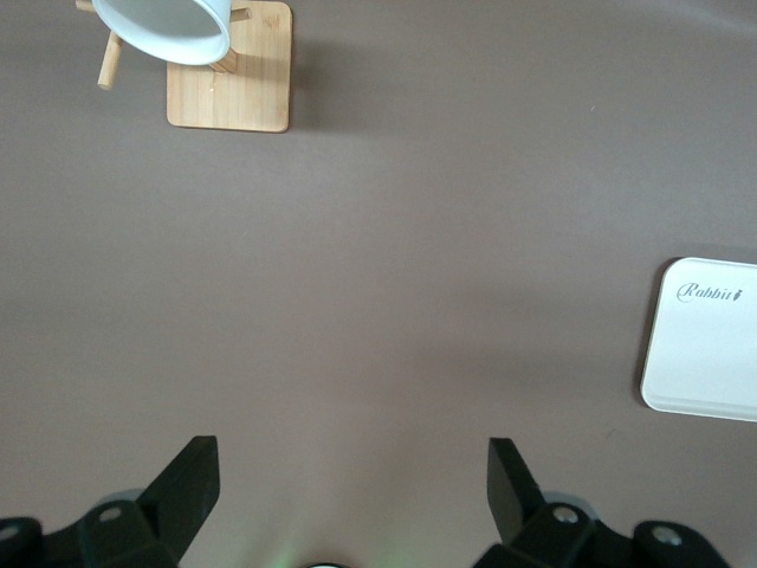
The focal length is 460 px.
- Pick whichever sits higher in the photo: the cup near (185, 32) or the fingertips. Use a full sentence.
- In the photo, the cup near (185, 32) appears higher than the fingertips.
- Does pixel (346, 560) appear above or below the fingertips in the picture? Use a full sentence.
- In the picture, pixel (346, 560) is below the fingertips.
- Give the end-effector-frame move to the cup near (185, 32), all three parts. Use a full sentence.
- To land the fingertips on the cup near (185, 32), translate the gripper 15.6 centimetres left, 25.8 centimetres up and 24.2 centimetres forward.
